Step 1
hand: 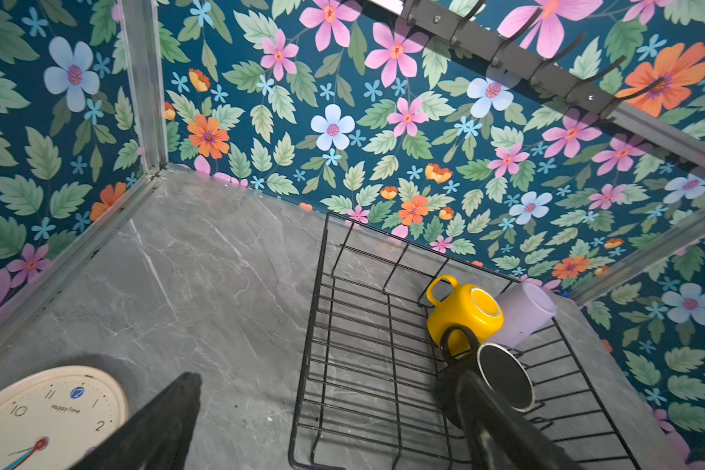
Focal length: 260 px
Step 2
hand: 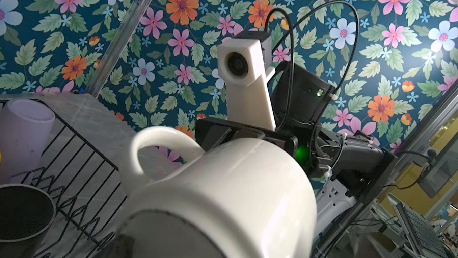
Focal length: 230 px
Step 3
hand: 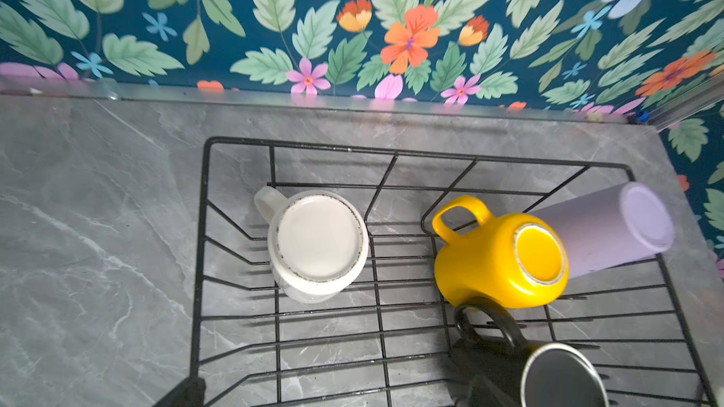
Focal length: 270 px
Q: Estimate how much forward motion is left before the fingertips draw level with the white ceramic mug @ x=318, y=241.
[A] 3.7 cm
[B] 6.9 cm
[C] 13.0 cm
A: C
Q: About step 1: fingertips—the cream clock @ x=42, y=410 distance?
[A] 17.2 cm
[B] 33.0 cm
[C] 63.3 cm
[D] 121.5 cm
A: B
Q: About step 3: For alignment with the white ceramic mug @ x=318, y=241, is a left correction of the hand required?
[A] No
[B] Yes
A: B
